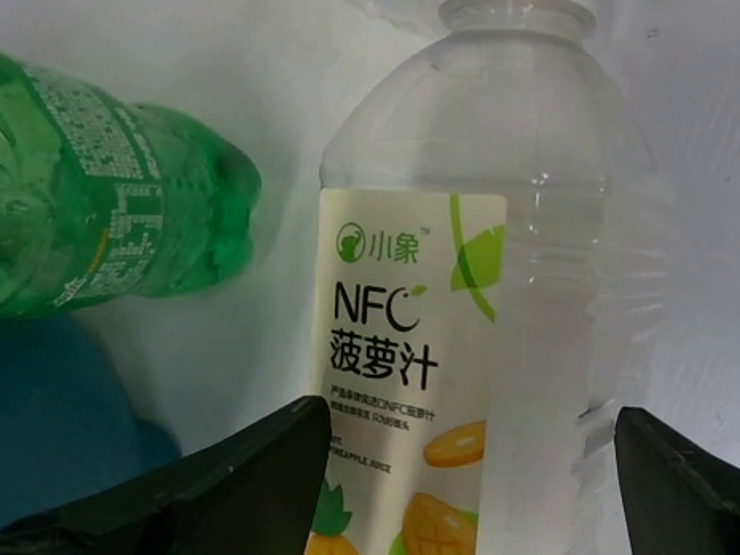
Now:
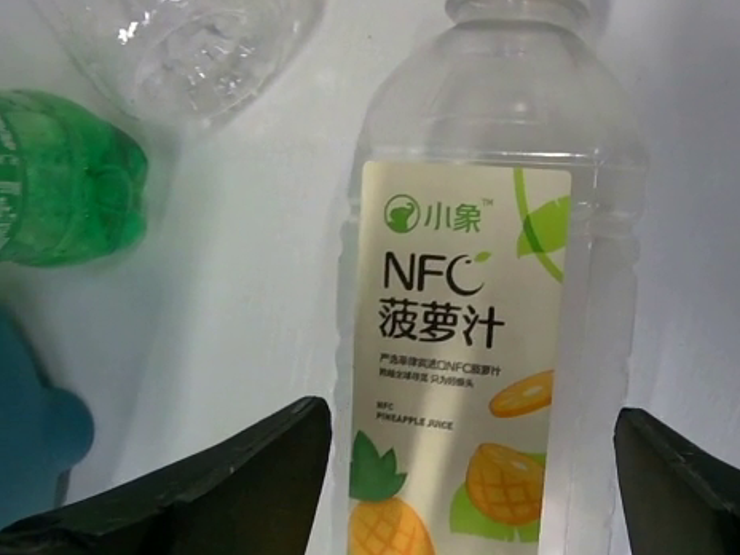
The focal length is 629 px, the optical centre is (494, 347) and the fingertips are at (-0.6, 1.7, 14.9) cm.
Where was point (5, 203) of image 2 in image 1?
[147, 238]
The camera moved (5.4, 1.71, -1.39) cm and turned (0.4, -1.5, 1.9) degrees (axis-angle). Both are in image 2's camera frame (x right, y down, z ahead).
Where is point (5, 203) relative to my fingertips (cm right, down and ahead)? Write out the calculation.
In image 1: (147, 238)
Lens distortion: small
Corrected for the turn = (147, 238) rotated by (-0.4, 1.5, -1.9) degrees = (165, 255)
Shift in x = 165 - 5 = 160 px
Pixels from centre = 165 - 494 = -329 px
Depth = (focal length * move right - pixels from centre * move ahead) / shift = (629 * 5.4 - (-329) * (-1.39)) / 160 = (3396.6 - 457.31) / 160 = 2939.29 / 160 = 18.4 cm
Right of the camera ~ -14.5 cm
Down from the camera ~ -4.3 cm
Offset = (right, down, depth) - fingertips = (-14.5, -4.3, 18.4) - (-0.6, 1.7, 14.9) = (-13.9, -6.0, 3.5) cm
Would the fingertips close on that exact spot? no
